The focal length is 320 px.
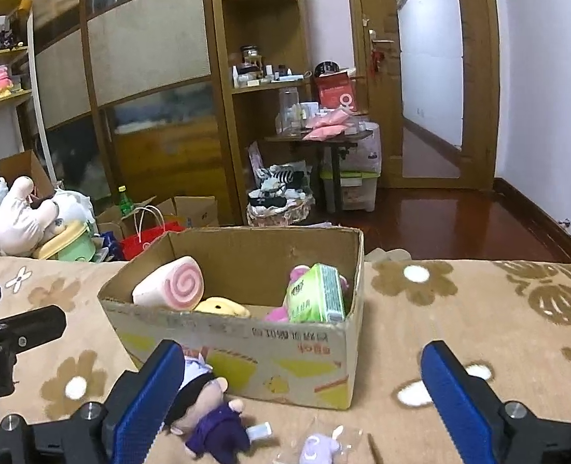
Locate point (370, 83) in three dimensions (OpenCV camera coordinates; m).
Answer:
(0.476, -0.865, 1.663)

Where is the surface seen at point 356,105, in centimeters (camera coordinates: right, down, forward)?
(38.2, -70.2, 164.4)

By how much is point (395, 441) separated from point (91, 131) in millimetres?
1861

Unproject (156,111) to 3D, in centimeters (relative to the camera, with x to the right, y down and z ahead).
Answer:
(-63.0, -59.5, 140.1)

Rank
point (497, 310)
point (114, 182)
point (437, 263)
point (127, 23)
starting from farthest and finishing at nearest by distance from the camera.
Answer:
point (114, 182) → point (127, 23) → point (437, 263) → point (497, 310)

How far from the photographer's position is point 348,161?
1.48 meters

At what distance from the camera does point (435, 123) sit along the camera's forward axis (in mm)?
1755

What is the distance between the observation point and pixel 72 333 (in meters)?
0.39

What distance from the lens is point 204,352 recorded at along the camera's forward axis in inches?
10.12

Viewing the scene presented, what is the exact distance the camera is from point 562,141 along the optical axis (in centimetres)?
106.1

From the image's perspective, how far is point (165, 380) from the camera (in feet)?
0.29

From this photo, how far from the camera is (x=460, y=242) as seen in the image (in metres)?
1.34

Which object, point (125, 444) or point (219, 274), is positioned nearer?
point (125, 444)

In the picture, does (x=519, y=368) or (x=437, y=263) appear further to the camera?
(x=437, y=263)

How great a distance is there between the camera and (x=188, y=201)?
1382 millimetres

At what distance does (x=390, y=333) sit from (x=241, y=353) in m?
0.17

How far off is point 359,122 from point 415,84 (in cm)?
77.4

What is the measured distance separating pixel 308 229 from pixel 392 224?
1.31 meters

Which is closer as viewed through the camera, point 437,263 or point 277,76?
point 437,263

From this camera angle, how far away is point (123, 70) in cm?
122.5

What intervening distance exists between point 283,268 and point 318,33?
5.550ft

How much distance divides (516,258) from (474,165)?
2.747ft

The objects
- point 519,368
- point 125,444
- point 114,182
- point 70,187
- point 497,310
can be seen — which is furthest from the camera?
point 70,187
